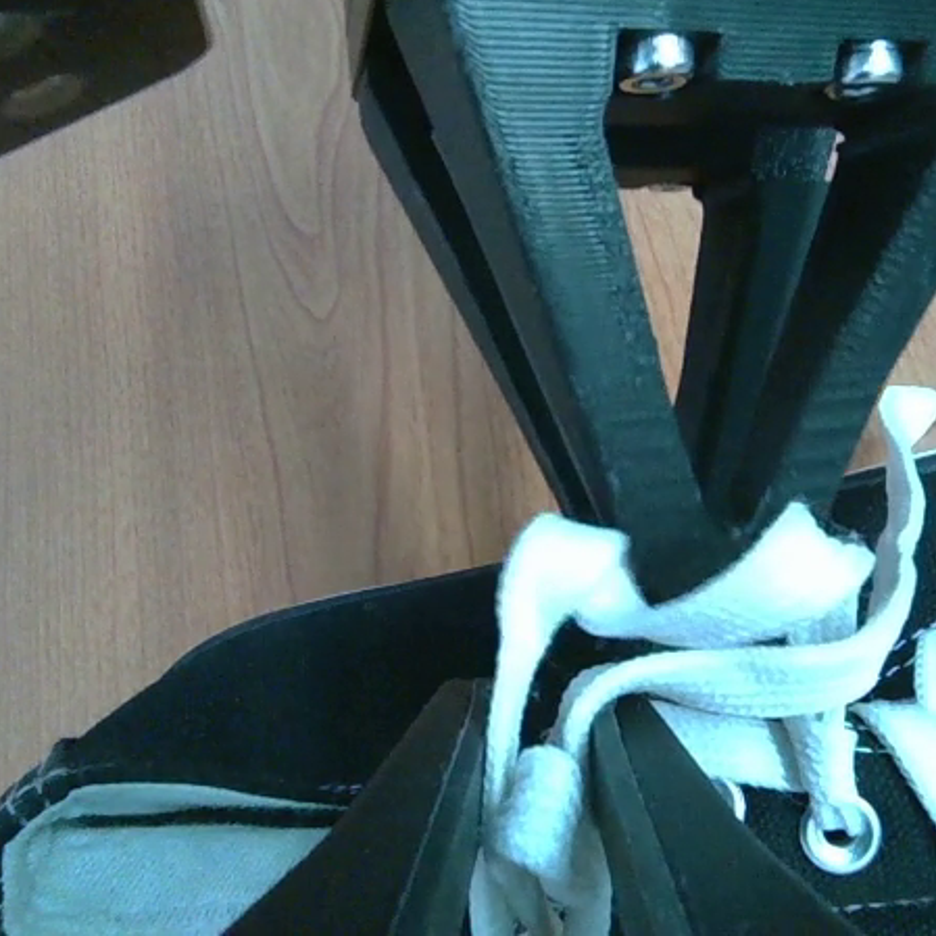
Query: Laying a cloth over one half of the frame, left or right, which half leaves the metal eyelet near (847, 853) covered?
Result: Right.
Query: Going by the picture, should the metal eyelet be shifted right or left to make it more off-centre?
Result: Right.
